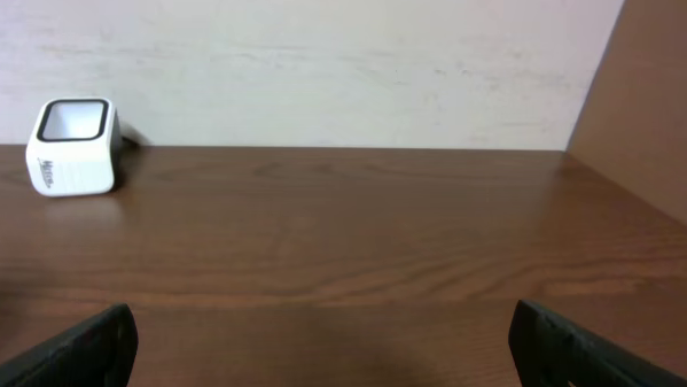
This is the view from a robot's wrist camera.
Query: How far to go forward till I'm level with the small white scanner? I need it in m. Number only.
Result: 0.339
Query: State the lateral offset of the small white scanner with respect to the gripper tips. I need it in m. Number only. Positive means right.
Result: -0.281
